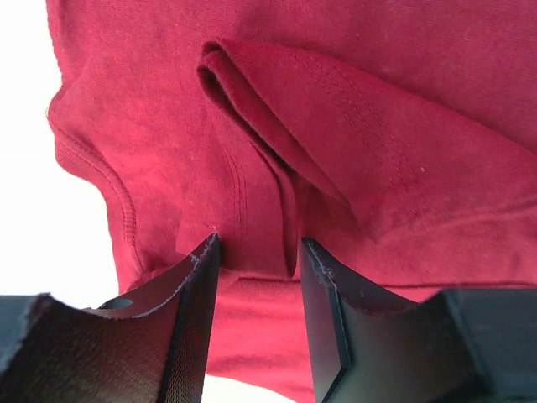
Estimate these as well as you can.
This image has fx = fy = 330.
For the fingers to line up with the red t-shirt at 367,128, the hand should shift 4 centimetres to the right.
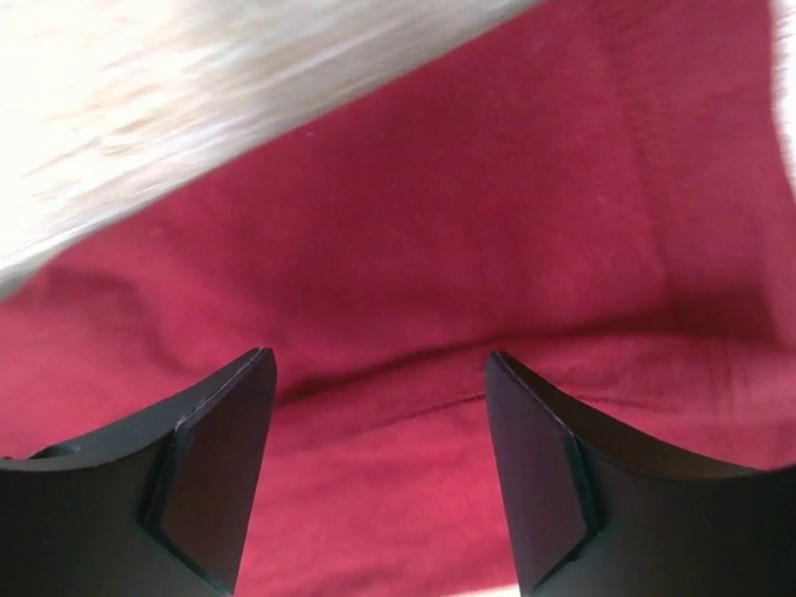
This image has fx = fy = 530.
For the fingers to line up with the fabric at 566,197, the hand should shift 5 centimetres to the right.
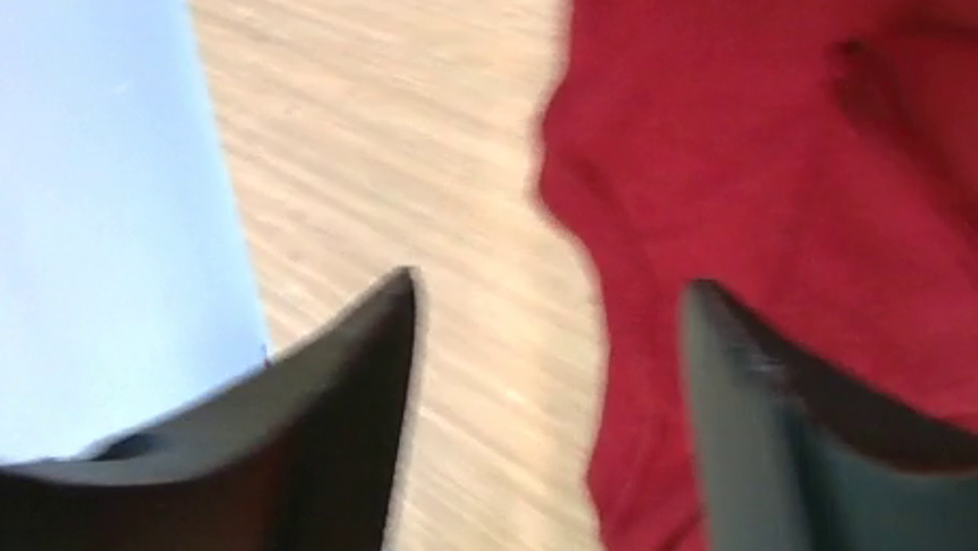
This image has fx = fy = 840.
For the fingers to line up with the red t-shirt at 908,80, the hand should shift 8 centimetres to the right.
